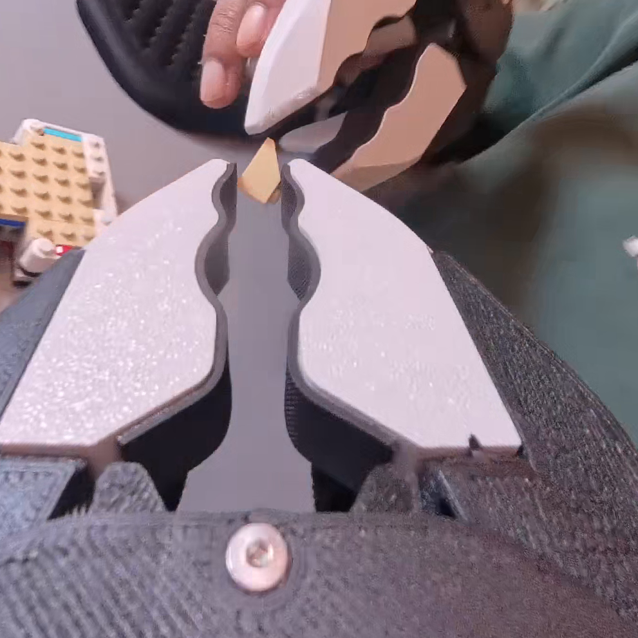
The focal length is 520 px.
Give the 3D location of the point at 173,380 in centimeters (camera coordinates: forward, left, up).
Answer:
(7.3, 2.1, -0.7)

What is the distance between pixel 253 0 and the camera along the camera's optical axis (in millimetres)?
152

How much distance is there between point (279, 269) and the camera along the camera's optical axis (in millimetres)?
284

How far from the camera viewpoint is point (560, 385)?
80mm

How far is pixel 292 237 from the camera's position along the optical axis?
0.329 feet

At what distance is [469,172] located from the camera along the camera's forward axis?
293 mm

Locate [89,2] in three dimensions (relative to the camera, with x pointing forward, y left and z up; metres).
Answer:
(0.252, 0.132, 0.182)

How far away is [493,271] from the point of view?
26.0 cm

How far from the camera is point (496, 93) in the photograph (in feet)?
1.13

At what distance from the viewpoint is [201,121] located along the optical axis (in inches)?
11.03

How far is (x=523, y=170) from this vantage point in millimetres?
270

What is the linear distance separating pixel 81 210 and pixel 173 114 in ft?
0.37

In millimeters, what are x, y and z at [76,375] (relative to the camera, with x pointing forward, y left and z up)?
(72, 34, -7)
